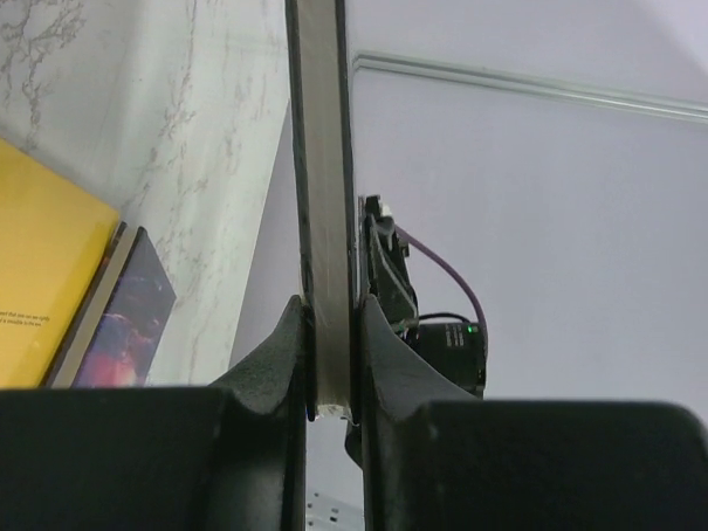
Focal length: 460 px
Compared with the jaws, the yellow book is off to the left.
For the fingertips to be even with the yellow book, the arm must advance 95 mm.
